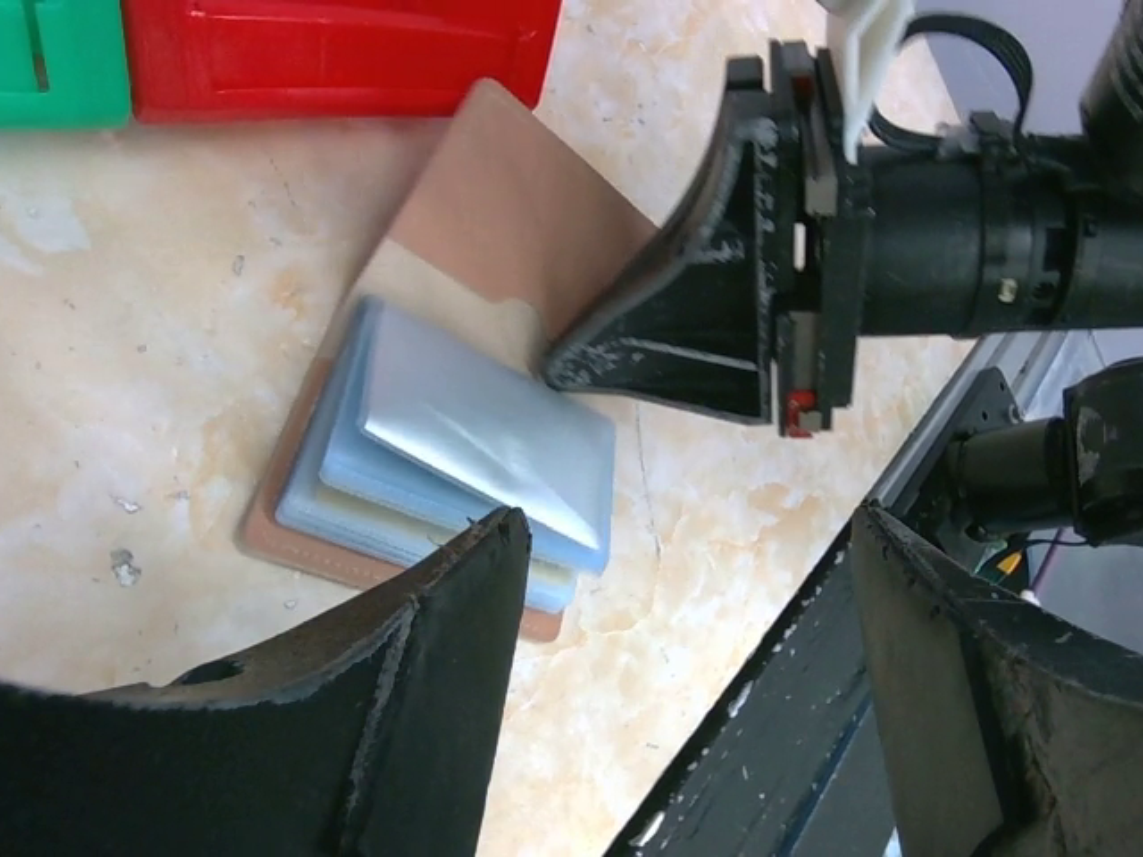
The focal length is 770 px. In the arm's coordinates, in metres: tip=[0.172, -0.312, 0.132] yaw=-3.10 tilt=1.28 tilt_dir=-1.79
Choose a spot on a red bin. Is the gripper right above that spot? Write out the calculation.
Red bin: at (231, 58)
Where the gripper would land: (426, 583)
Gap right in the picture ≈ -0.082 m
Gap up in the picture ≈ 0.115 m
Picture right, in the arm's axes = (cos(yaw), sin(yaw)) = (cos(-3.10), sin(-3.10)) = (-0.999, -0.042)
Picture up, in the arm's axes = (-sin(yaw), cos(yaw)) = (0.042, -0.999)
Move = gap right × picture right + gap up × picture up = -0.082 × (-0.999, -0.042) + 0.115 × (0.042, -0.999) = (0.087, -0.111) m
New position = tip + move = (0.172, -0.312) + (0.087, -0.111) = (0.259, -0.423) m
Length of the move = √(0.087² + (-0.111)²) = 0.141 m
Lined up (within 0.02 m)? 0.141 ≥ 0.02, so no
